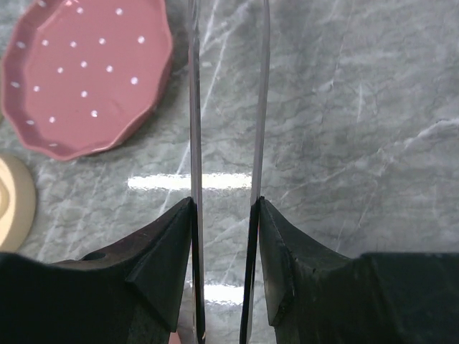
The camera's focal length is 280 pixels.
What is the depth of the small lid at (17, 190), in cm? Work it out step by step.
Real size ≈ 9.0 cm
Opposite edges: (17, 159), (17, 248)
Size in pixels = 248 - 159 = 89 px
Depth = focal length · real size / size in pixels = 280 · 9.0 / 89 = 28.3 cm
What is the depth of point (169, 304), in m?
0.098
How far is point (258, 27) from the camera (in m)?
0.244
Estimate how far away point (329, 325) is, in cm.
4.5
